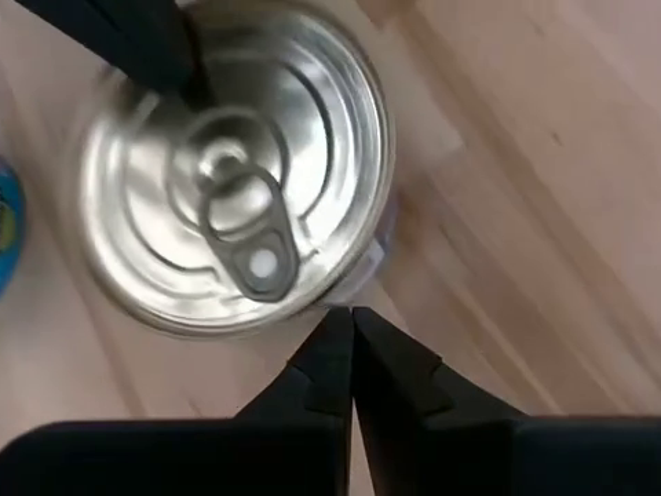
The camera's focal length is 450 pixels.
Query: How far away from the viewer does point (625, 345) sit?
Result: 4.6 inches.
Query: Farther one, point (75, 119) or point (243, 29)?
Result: Point (75, 119).
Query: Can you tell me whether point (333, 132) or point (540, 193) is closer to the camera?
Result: Point (333, 132).
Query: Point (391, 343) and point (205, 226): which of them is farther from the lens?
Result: Point (205, 226).
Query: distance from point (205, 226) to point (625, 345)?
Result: 4.3 inches.
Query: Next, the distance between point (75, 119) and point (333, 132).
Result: 4.9 inches.
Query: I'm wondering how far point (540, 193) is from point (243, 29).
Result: 3.6 inches.
